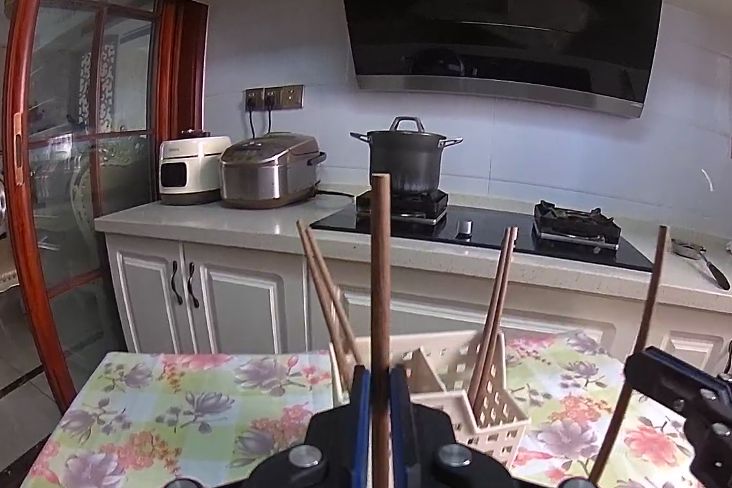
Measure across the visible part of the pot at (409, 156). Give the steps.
Real span ≈ 23.3 cm
Opposite edges: (359, 133), (440, 171)
Span in pixels = sqrt((440 - 359)^2 + (171 - 133)^2) = 89 px
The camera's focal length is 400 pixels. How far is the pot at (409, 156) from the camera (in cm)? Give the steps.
Depth = focal length * real span / span in pixels = 400 * 23.3 / 89 = 104.7 cm
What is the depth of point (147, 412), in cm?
41.0
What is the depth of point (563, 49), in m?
0.907
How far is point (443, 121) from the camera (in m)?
1.240
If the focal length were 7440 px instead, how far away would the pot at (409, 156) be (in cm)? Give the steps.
Depth = focal length * real span / span in pixels = 7440 * 23.3 / 89 = 1947.8 cm
